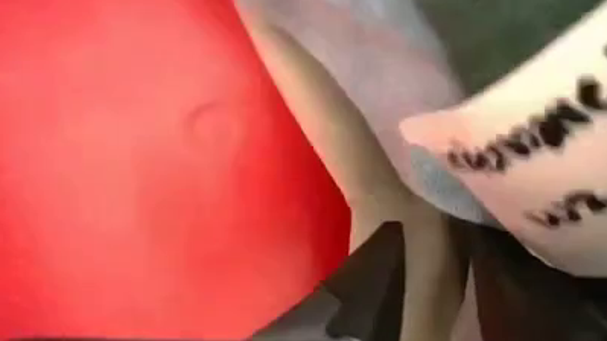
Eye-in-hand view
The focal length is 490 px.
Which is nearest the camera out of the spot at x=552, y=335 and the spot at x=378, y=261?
Pretty sure it's the spot at x=552, y=335.

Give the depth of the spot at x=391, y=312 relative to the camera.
Depth: 77 mm.

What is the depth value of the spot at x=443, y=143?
Somewhere near 75 mm.

